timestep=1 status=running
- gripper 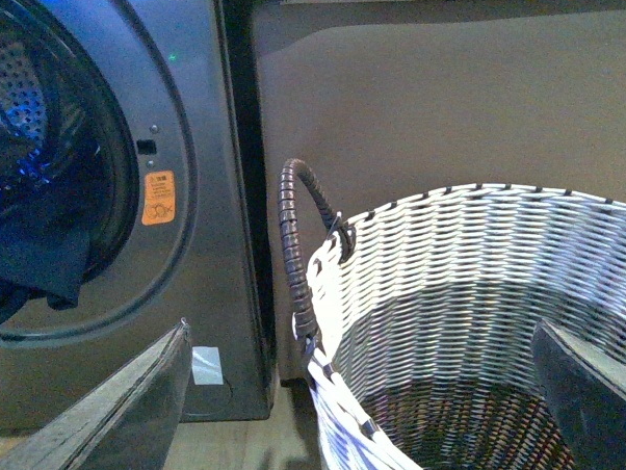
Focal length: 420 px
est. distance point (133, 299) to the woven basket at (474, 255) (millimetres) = 398
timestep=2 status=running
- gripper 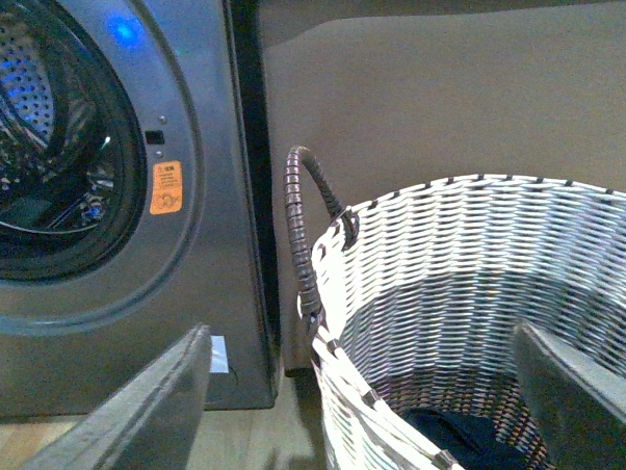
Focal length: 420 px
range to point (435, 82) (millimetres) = 401
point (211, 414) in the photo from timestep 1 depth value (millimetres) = 607
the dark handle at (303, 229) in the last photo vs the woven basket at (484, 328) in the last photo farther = woven basket
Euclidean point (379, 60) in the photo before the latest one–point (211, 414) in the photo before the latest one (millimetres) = 526
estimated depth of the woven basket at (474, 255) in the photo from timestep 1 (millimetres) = 448
